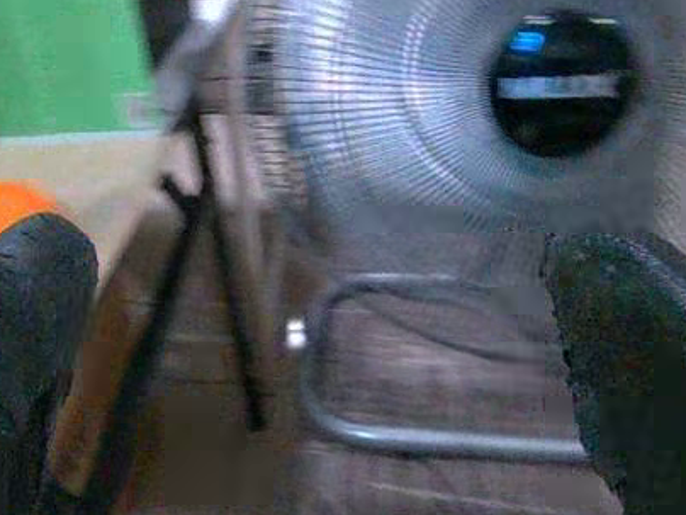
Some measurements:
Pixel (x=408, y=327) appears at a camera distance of 24 in.
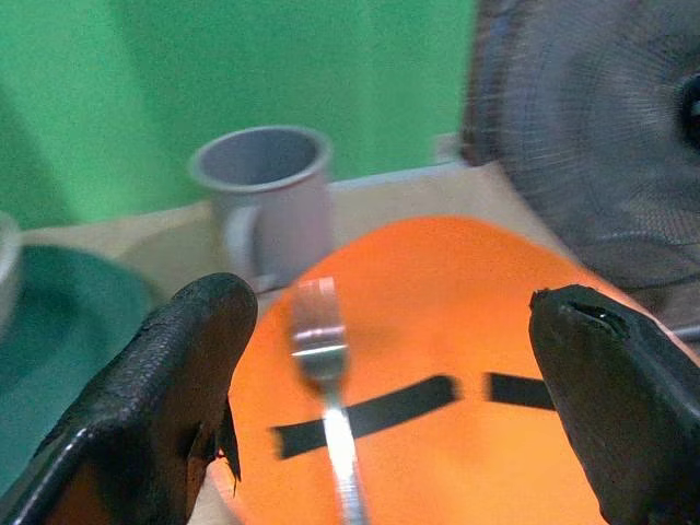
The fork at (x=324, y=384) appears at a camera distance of 9 in.
